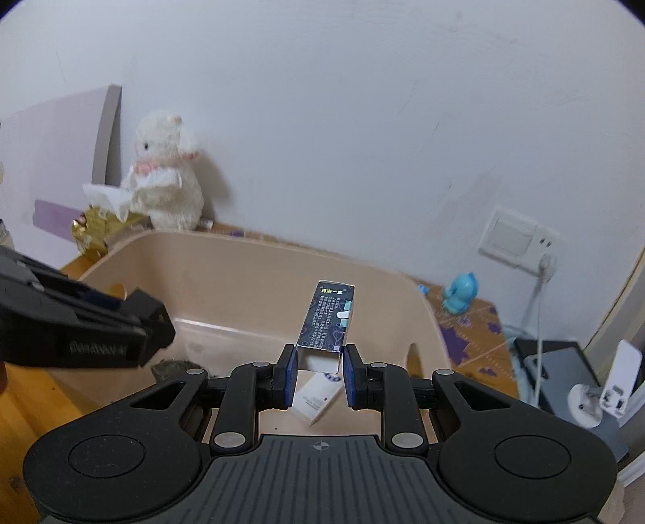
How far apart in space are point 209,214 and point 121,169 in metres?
0.282

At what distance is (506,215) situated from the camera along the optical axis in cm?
42.8

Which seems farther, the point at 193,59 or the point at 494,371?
the point at 193,59

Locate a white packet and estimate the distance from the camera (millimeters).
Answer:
(317, 401), 278 millimeters

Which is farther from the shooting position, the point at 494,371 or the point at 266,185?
the point at 266,185

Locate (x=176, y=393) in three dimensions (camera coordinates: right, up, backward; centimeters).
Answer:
(-4.3, -3.3, -7.9)

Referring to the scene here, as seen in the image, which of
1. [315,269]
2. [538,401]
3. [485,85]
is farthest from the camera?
[538,401]

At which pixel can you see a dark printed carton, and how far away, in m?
[329,316], 0.155 m

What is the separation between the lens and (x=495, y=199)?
1.397ft

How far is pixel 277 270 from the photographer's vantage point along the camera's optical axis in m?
0.306

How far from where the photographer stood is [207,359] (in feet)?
1.011

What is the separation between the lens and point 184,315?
13.52 inches

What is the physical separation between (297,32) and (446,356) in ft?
1.642

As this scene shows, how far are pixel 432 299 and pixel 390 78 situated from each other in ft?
1.204

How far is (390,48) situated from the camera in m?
0.347

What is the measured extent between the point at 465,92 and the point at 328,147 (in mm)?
244

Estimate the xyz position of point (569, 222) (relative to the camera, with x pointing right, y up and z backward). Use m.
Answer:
(0.451, 0.108, -0.395)

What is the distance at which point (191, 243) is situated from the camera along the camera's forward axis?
29.5 cm

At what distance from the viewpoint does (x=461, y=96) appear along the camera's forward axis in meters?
0.358
